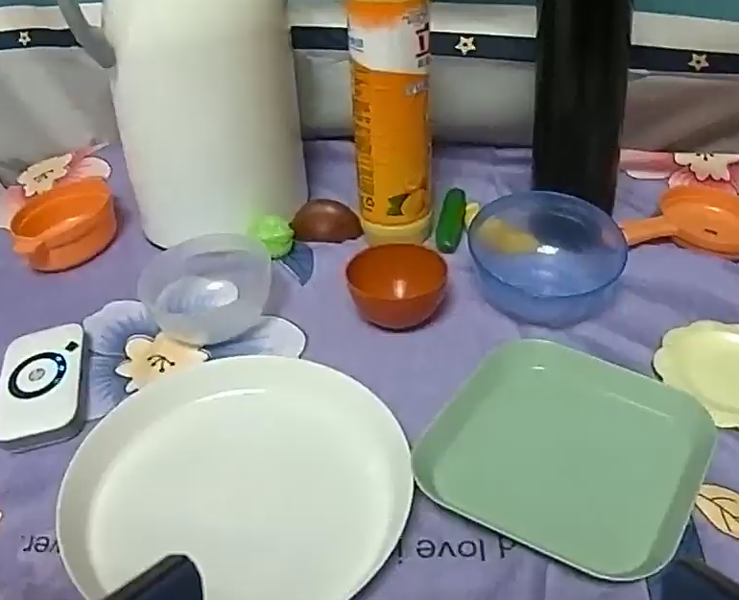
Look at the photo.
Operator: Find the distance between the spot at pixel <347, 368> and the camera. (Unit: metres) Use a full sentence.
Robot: Relative to the camera, the spot at pixel <347, 368> sits at a depth of 0.439 metres.
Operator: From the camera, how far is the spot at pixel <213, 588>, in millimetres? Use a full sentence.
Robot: The distance from the camera to the spot at pixel <213, 588> is 319 millimetres.
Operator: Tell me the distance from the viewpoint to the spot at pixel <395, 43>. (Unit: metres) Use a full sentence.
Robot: From the viewpoint of this photo, the spot at pixel <395, 43> is 0.440 metres away.
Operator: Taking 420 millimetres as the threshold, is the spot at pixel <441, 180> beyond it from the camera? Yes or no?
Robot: Yes
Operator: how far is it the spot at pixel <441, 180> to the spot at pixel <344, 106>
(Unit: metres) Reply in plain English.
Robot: Straight-line distance, the spot at pixel <441, 180> to the spot at pixel <344, 106>: 0.110 metres.
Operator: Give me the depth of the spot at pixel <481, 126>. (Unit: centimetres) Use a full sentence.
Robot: The distance from the camera to the spot at pixel <481, 126> is 60.2 centimetres.
